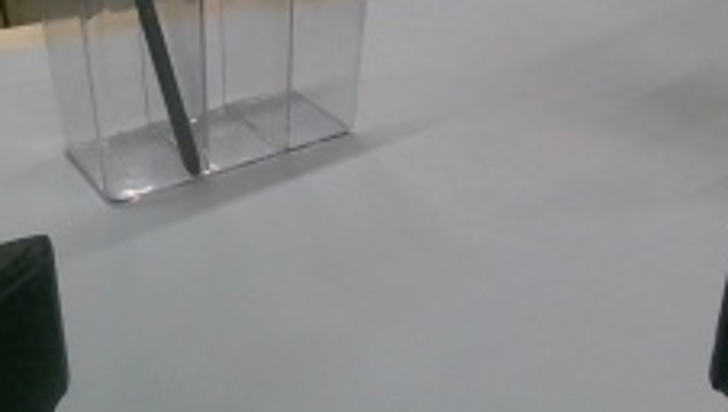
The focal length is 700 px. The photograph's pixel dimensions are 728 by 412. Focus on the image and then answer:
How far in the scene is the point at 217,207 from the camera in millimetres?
283

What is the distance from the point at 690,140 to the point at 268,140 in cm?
22.0

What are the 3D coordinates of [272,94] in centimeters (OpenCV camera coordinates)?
(-4.0, -4.7, 29.8)

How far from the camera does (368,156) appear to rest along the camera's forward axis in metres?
0.329

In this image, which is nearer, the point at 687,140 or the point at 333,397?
the point at 333,397

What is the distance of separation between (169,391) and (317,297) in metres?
0.062

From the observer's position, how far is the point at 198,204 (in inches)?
11.13

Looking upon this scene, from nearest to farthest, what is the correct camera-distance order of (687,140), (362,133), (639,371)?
(639,371), (362,133), (687,140)

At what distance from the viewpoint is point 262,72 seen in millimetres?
288

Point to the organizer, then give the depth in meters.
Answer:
(201, 37), 0.259 meters

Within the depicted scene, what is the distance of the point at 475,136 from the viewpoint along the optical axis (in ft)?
1.163

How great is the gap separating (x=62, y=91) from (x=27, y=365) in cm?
22.9

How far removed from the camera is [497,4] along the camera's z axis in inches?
21.10

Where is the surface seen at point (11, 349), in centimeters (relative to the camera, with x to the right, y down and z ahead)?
(-3.8, 1.6, 7.3)

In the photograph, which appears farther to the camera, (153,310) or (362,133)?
(362,133)

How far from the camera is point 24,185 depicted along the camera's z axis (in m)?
0.283

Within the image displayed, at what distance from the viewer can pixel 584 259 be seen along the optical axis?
0.907ft

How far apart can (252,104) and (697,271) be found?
18.8cm
